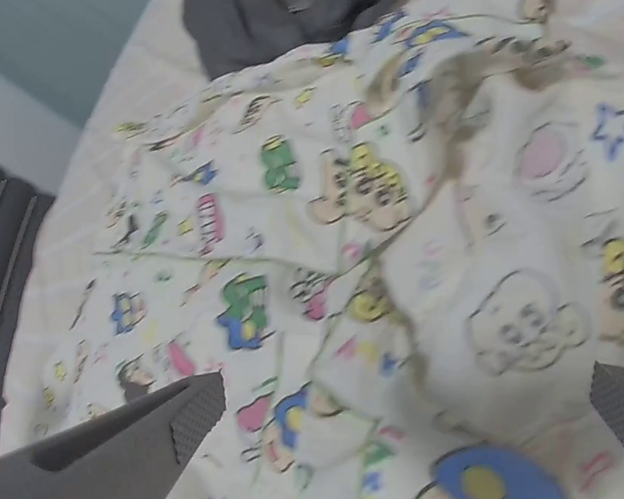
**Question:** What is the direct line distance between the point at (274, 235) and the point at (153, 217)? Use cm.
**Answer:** about 19.3 centimeters

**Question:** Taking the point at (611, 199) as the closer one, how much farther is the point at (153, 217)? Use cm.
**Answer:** about 26.2 centimeters

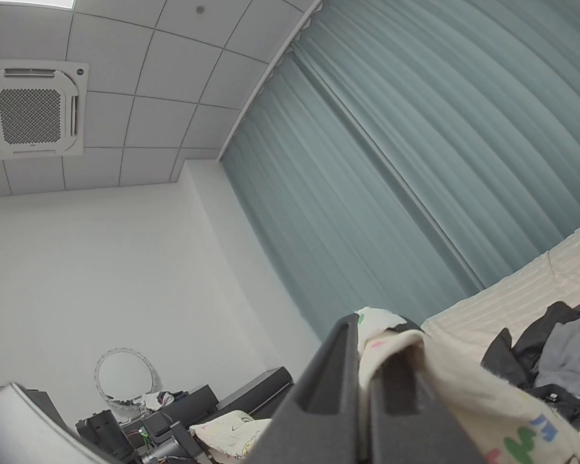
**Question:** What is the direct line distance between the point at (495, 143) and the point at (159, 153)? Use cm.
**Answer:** about 300.8 centimeters

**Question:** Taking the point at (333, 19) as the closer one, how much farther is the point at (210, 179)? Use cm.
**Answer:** about 130.3 centimeters

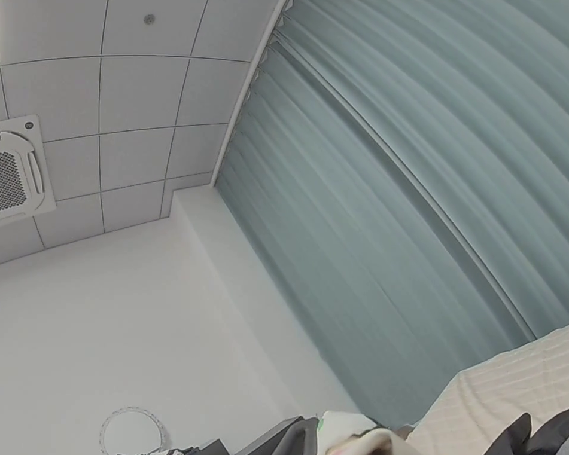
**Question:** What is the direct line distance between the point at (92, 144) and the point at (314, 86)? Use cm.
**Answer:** about 164.3 centimeters

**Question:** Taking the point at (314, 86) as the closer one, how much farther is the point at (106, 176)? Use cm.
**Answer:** about 44.5 centimeters

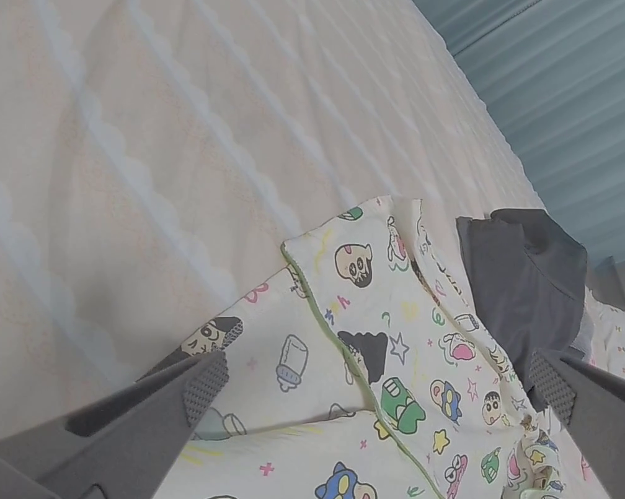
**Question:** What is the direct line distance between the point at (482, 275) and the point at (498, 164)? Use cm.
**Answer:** about 51.2 centimeters

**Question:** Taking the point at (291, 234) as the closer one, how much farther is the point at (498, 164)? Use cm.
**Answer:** about 49.2 centimeters

